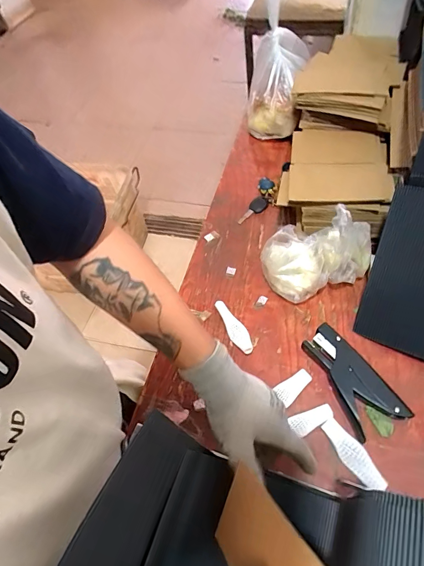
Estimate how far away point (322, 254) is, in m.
0.439
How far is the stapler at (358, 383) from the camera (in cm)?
45.6
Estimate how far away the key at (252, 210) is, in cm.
63.9
